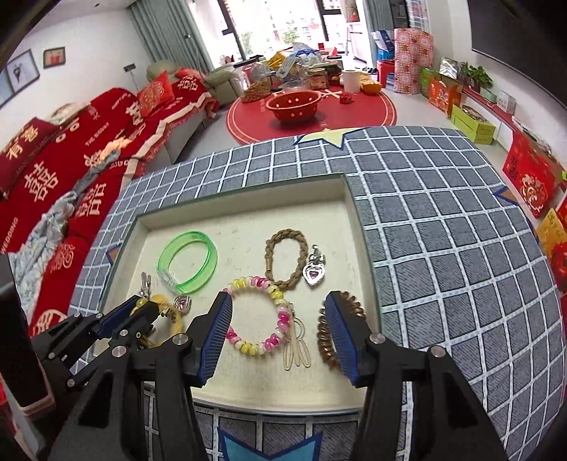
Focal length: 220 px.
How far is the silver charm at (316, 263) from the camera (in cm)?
20.7
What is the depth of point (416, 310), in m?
0.15
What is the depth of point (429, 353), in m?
0.06
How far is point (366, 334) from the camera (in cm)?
7.9
